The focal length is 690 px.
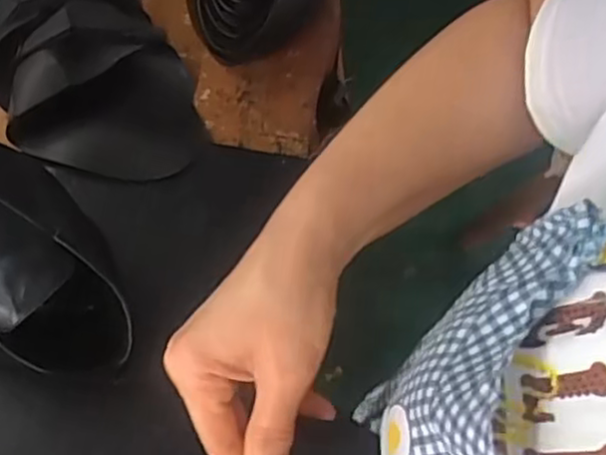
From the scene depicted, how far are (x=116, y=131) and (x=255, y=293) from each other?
0.481 m

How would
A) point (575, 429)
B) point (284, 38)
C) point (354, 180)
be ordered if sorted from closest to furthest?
point (575, 429)
point (354, 180)
point (284, 38)

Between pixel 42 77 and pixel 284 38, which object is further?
pixel 284 38

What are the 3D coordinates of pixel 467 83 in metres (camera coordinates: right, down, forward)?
(0.090, -0.080, 0.394)

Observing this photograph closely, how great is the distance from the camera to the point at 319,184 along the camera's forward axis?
0.354m

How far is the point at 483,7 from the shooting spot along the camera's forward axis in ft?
1.375

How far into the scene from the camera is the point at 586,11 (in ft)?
1.123

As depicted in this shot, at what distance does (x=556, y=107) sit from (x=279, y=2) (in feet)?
1.630

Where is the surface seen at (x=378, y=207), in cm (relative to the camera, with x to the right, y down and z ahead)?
(3.7, -1.1, 35.9)

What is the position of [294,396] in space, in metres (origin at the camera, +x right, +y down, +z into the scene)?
(-0.005, 0.075, 0.321)

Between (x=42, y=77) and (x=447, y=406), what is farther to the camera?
(x=42, y=77)

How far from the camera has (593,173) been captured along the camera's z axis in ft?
1.018

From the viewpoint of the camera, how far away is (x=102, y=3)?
77.3 centimetres

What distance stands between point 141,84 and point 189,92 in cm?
6.1

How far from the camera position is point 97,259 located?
0.582m

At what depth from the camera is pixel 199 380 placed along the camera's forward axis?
0.322 m

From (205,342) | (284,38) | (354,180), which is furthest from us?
(284,38)

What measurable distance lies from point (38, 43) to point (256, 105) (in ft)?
0.844

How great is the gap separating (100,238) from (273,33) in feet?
1.129

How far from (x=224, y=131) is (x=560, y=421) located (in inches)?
23.84

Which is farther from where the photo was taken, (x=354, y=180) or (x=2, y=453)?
(x=2, y=453)

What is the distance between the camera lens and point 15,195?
565 millimetres

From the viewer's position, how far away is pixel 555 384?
0.797 feet
